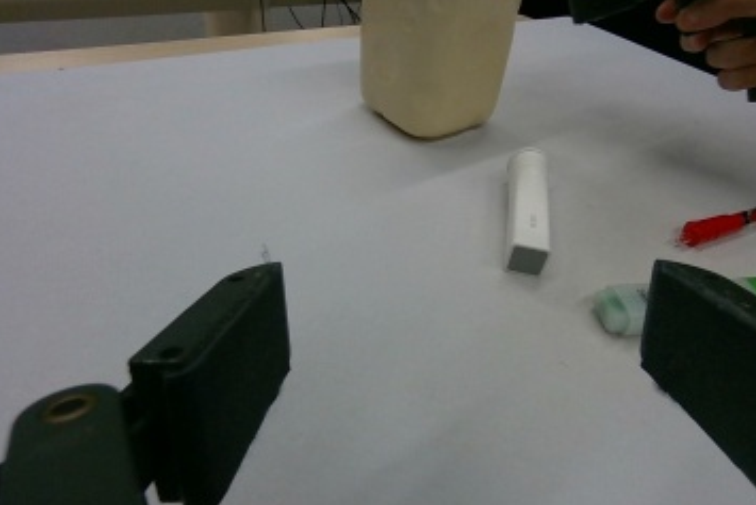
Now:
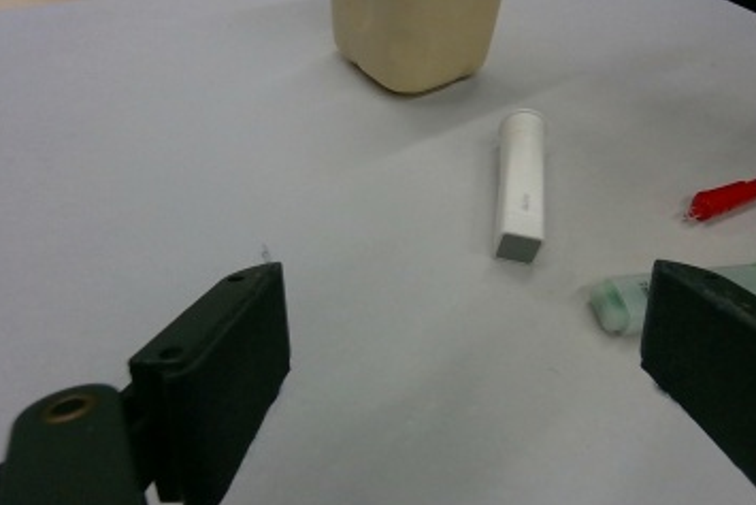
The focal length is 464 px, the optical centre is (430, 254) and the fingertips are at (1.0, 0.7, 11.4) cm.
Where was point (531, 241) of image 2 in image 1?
[539, 253]
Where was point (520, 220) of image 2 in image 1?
[529, 235]
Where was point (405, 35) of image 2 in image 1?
[426, 86]
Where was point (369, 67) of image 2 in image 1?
[392, 114]
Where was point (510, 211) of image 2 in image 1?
[519, 228]
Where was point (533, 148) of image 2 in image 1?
[538, 179]
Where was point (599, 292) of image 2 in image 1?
[601, 298]
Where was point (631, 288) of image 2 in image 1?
[630, 294]
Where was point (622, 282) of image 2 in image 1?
[622, 288]
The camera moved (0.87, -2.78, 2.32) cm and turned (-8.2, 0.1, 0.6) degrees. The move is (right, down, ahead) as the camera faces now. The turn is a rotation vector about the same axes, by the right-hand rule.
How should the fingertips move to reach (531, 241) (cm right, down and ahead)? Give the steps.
In image 1: (539, 253)
Lens distortion: small
Corrected for the turn = (539, 253) rotated by (8.2, -0.1, -0.6) degrees = (539, 185)
Shift in y = 185 - 241 = -56 px
Pixels from centre = 185 - 254 = -69 px
Depth = (focal length * move down - pixels from centre * move ahead) / shift = (464 * (-2.78) - (-69) * 2.32) / (-56) = (-1289.92 - (-160.08)) / (-56) = -1129.84 / (-56) = 20.2 cm
Right of the camera = (x - centre x) * depth / focal length = (531 - 430) * 20.2 / 464 = 4.4 cm
Down from the camera = (y - centre y) * depth / focal length = (241 - 254) * 20.2 / 464 = -0.6 cm
From the fingertips = (right, down, depth) - fingertips = (4.4, -0.6, 20.2) - (1.0, 0.7, 11.4) = (3.4, -1.3, 8.8) cm
Between the fingers? no
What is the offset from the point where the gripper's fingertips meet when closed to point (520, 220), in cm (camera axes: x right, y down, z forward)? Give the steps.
In image 1: (529, 235)
Lens distortion: small
Corrected for the turn = (529, 235) rotated by (8.2, -0.1, -0.6) degrees = (529, 167)
Shift in y = 167 - 220 = -53 px
Pixels from centre = 167 - 254 = -87 px
Depth = (focal length * move down - pixels from centre * move ahead) / shift = (464 * (-2.78) - (-87) * 2.32) / (-53) = (-1289.92 - (-201.84)) / (-53) = -1088.08 / (-53) = 20.5 cm
Right of the camera = (x - centre x) * depth / focal length = (520 - 430) * 20.5 / 464 = 4.0 cm
Down from the camera = (y - centre y) * depth / focal length = (220 - 254) * 20.5 / 464 = -1.5 cm
From the fingertips = (right, down, depth) - fingertips = (4.0, -1.5, 20.5) - (1.0, 0.7, 11.4) = (3.0, -2.2, 9.1) cm
Between the fingers? no
